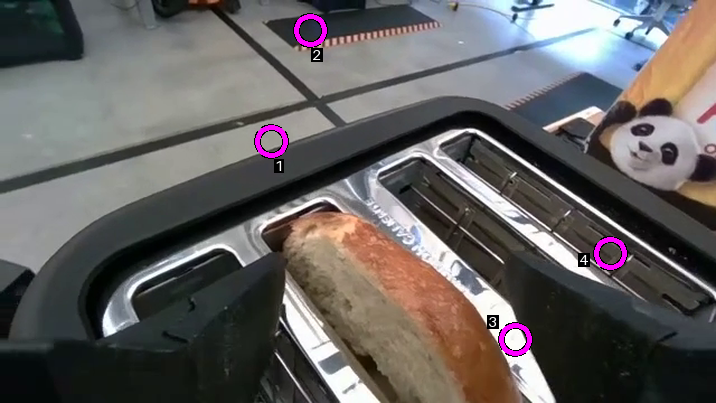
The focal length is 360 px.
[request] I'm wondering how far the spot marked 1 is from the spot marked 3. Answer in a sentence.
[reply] In the real scene, the spot marked 3 and the spot marked 1 are separated by 168.7 cm, point to point.
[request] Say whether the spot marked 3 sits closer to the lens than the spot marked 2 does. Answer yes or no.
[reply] Yes.
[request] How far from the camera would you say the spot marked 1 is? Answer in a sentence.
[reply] Looking through the camera, the spot marked 1 is about 170.4 cm away.
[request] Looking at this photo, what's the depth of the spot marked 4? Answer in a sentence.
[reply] The distance from the camera to the spot marked 4 is 17.0 cm.
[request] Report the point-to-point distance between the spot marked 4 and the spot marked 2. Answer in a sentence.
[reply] The estimated distance from the spot marked 2 to the spot marked 4 is 280.9 cm.
